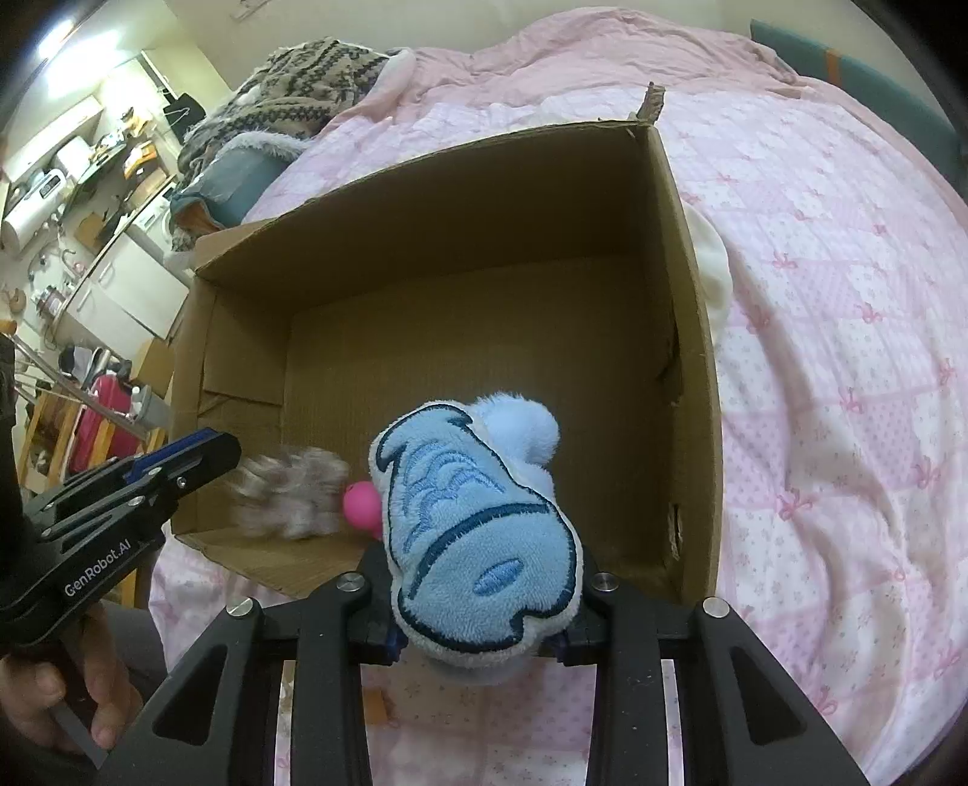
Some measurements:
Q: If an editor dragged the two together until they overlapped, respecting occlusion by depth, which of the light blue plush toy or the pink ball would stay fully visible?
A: the light blue plush toy
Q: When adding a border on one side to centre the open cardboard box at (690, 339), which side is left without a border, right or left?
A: left
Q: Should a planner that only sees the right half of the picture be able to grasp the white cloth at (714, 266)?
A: yes
